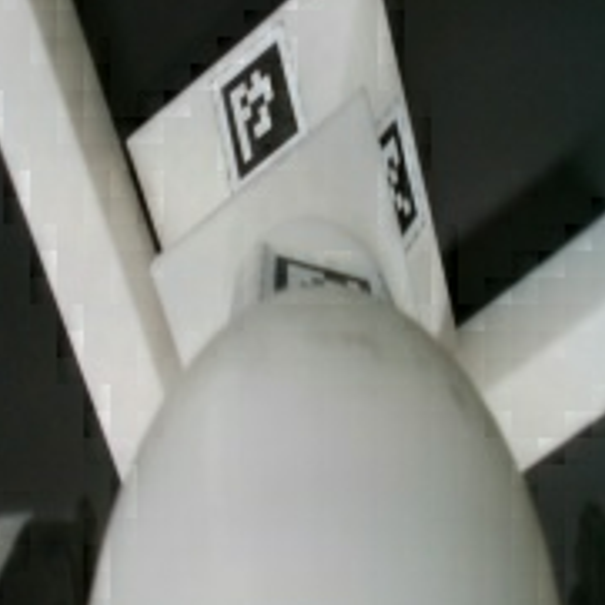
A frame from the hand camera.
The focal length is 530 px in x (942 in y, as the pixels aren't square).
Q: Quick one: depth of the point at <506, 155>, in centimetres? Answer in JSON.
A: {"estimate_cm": 18.6}
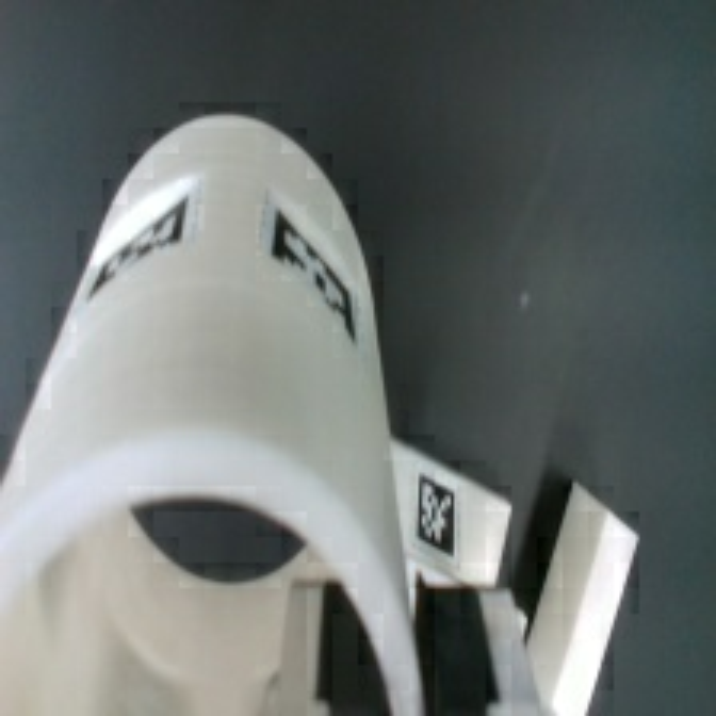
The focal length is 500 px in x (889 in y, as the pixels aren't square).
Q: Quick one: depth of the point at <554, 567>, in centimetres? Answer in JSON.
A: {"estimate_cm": 28.1}
